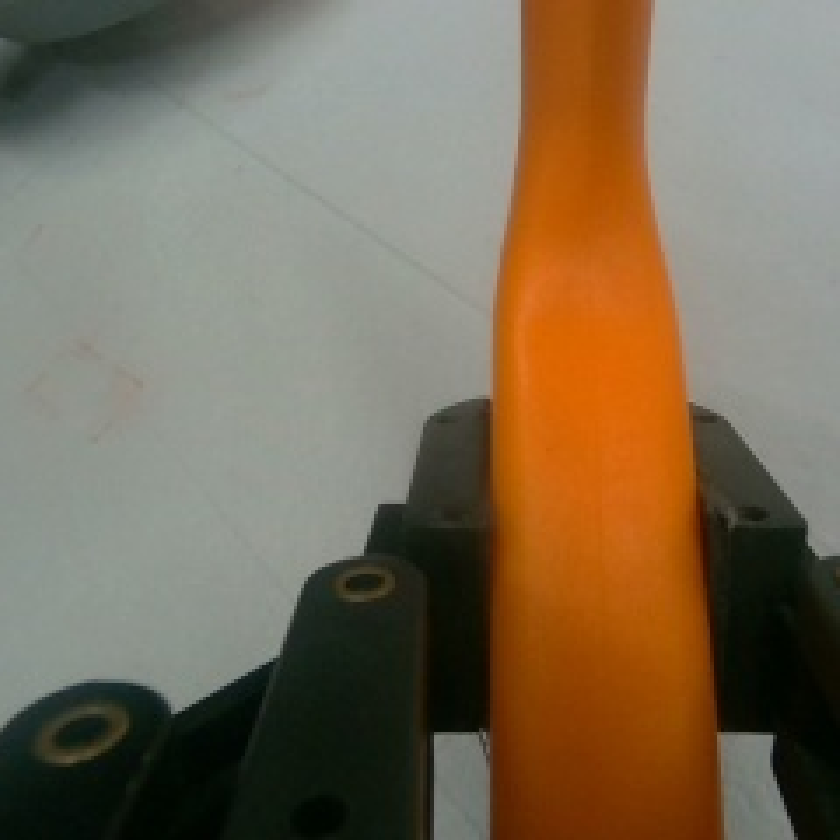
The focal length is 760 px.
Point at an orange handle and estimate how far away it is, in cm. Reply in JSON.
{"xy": [603, 680], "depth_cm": 7.4}
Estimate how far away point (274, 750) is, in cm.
5.1
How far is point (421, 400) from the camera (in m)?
0.212
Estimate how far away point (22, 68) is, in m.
0.371
